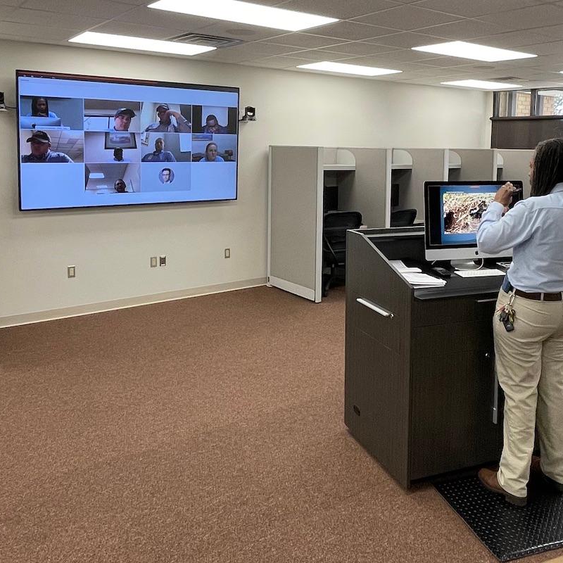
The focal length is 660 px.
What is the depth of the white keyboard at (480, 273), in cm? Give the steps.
Endpoints: (454, 273), (502, 271)
Real size ≈ 22.0 cm
Apparent size = √((502 - 454)² + (273 - 271)²) = 48 px
Distance from the camera = focal length · real size / apparent size = 660 · 22.0 / 48 = 302.5 cm
